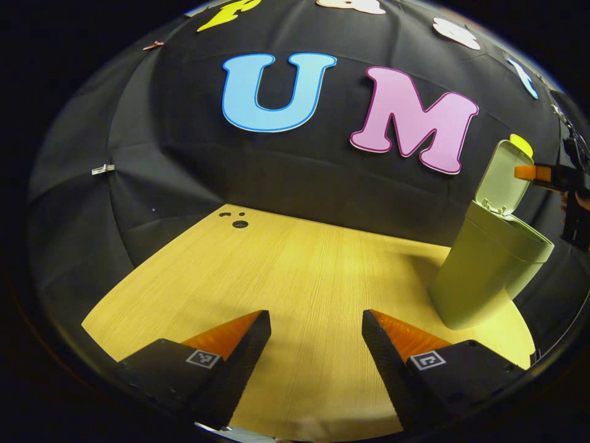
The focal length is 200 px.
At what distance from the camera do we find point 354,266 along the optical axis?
50.3cm

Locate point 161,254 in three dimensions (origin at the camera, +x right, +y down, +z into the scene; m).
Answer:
(-0.369, 0.096, 0.443)

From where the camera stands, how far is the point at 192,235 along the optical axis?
556 mm

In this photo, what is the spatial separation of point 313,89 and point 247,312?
0.64 meters

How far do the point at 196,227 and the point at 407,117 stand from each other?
2.473ft

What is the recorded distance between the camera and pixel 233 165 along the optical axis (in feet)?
2.05

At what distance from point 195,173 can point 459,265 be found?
870 millimetres

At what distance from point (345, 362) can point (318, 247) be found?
0.38 metres

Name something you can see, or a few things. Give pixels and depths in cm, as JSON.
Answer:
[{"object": "light wood tabletop", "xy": [290, 270], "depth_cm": 46.6}]

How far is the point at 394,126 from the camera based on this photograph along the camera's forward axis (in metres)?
0.44

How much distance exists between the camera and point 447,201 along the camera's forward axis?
1.598ft

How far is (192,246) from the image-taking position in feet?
1.65

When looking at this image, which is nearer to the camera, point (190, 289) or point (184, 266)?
point (190, 289)

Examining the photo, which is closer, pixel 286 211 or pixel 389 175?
pixel 389 175

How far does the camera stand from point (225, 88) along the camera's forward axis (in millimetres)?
450

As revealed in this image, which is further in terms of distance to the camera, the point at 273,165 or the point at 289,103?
the point at 273,165

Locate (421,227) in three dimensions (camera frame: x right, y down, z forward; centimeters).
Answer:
(43.6, 2.0, 57.8)

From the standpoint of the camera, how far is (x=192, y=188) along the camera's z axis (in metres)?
0.69
